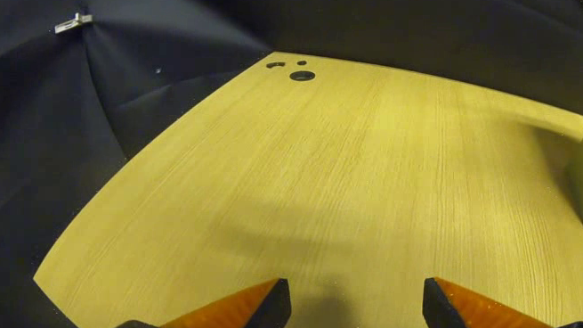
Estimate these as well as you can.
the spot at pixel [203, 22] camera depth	0.606 m
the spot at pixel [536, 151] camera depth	0.362 m
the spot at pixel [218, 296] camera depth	0.232 m
